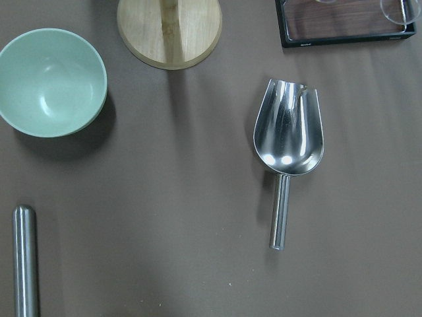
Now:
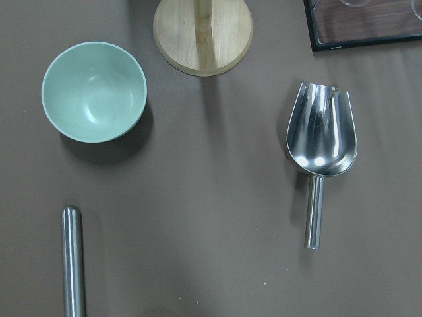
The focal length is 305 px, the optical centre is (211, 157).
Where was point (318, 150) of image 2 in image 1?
[286, 148]
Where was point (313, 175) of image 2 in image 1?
[279, 174]
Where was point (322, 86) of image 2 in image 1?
[291, 84]
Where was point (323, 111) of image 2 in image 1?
[291, 109]
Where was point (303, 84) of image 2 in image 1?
[272, 81]
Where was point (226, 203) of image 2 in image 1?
[191, 202]
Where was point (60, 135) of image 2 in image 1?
[12, 128]
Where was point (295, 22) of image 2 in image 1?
[266, 17]
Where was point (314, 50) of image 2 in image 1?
[284, 46]
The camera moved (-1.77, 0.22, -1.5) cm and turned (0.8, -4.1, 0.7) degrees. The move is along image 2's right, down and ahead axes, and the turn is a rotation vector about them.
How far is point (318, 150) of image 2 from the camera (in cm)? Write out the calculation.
Same point in image 1: (286, 148)
Lens distortion: small
With the camera's turn undone = (286, 148) rotated by (-0.8, 4.1, -0.7) degrees = (309, 151)
Shift in x = 309 - 318 = -9 px, too small to triangulate
Estimated depth ≈ 42.8 cm
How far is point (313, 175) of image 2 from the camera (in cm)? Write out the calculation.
Same point in image 1: (279, 174)
Lens distortion: small
With the camera's turn undone = (279, 174) rotated by (-0.8, 4.1, -0.7) degrees = (303, 178)
Shift in x = 303 - 313 = -10 px
Pixels from centre = 303 - 211 = 92 px
Depth = (focal length * move right - pixels from centre * move ahead) / shift = (305 * (-1.77) - 92 * (-1.5)) / (-10) = (-539.85 - (-138)) / (-10) = -401.85 / (-10) = 40.2 cm
